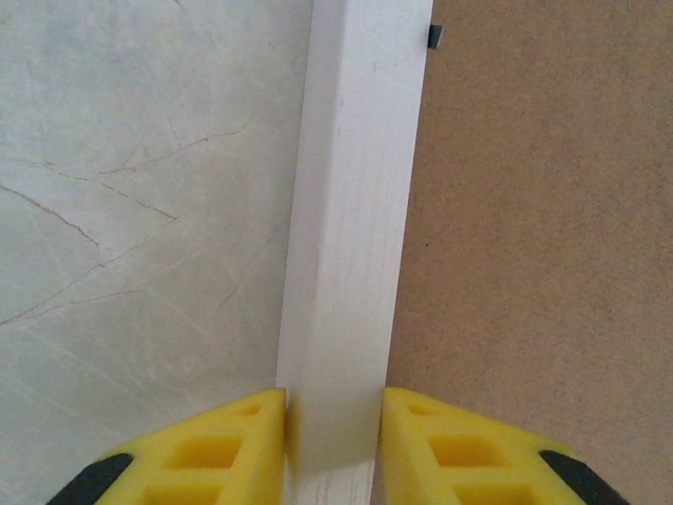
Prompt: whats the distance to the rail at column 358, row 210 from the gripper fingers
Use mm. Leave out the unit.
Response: 45

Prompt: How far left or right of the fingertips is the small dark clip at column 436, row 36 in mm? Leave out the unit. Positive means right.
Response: +20

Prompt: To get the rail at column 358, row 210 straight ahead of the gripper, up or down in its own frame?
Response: up

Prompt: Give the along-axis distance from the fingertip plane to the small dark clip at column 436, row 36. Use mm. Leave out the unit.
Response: 22

